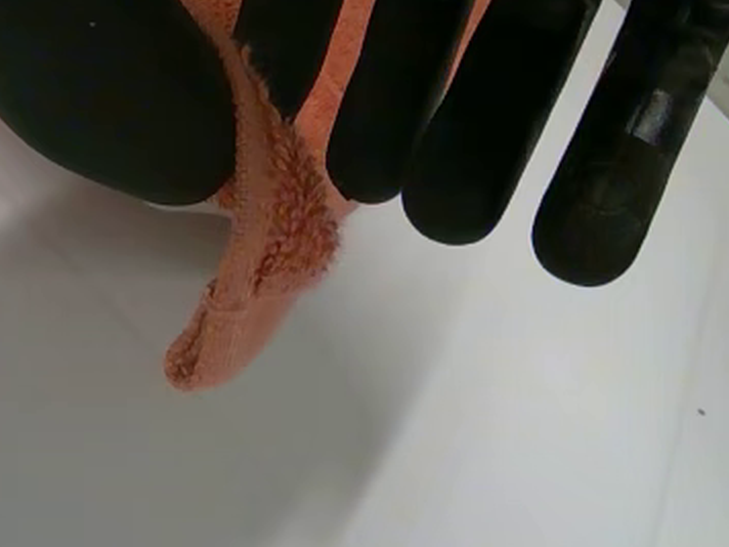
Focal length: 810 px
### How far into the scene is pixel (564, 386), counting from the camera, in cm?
27.2

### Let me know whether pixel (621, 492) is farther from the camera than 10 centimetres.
yes

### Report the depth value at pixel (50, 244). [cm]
17.7

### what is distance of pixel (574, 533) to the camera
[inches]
9.2

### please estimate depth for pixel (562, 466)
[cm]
24.8

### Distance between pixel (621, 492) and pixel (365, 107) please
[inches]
6.9

